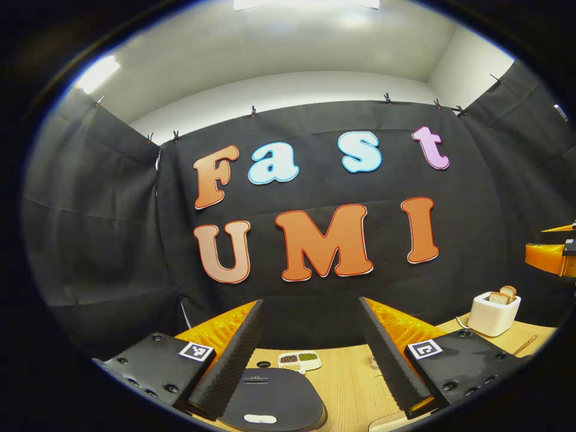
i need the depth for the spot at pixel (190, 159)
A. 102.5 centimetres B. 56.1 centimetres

A.

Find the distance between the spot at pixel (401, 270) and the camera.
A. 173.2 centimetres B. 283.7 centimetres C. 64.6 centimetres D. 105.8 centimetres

C.

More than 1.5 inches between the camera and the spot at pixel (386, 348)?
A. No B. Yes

B.

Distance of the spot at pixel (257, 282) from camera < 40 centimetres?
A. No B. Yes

A.

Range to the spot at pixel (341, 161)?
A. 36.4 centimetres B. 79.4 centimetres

B.

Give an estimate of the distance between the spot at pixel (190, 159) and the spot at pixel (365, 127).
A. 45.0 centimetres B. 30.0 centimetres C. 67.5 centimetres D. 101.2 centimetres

D.

